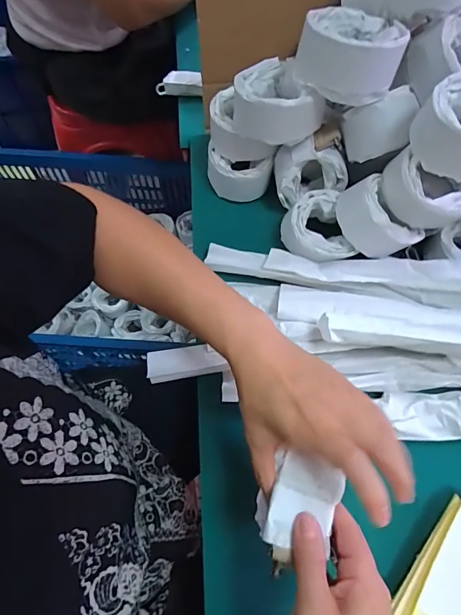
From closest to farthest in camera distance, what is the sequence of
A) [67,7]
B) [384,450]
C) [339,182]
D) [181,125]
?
[384,450] < [339,182] < [181,125] < [67,7]

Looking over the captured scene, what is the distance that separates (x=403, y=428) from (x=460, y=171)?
26.4 cm

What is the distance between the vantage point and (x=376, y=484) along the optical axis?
23.0cm

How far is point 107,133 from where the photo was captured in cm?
97.3

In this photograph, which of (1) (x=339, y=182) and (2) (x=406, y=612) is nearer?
(2) (x=406, y=612)

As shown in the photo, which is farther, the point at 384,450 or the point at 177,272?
the point at 177,272

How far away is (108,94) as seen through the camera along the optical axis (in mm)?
835

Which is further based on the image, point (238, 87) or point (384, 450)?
point (238, 87)

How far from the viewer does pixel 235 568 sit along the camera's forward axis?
1.315 ft

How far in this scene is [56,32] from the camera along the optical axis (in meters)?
0.736

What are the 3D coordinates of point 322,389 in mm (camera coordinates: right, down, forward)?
(68, 60, 283)

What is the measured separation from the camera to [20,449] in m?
0.217

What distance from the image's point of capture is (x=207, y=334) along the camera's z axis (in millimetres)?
309

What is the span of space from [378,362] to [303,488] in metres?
0.175

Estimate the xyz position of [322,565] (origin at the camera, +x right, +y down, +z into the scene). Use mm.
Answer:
(60, 166, 253)

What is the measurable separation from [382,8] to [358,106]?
106 mm

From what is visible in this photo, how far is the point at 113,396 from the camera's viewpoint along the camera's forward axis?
494 millimetres

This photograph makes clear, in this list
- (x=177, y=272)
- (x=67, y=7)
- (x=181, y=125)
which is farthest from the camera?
(x=67, y=7)

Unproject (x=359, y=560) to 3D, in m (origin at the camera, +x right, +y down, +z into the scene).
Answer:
(0.085, 0.164, 0.254)

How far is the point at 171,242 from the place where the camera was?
1.092 feet

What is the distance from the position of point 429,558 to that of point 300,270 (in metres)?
0.300

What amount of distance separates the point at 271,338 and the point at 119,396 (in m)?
0.279

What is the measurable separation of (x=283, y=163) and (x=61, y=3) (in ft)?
1.930
